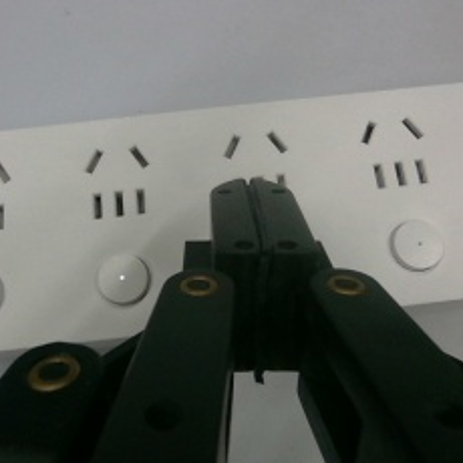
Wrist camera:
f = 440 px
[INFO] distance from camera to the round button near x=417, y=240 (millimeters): 125
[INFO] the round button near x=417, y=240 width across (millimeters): 14
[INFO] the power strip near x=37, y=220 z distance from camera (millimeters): 128
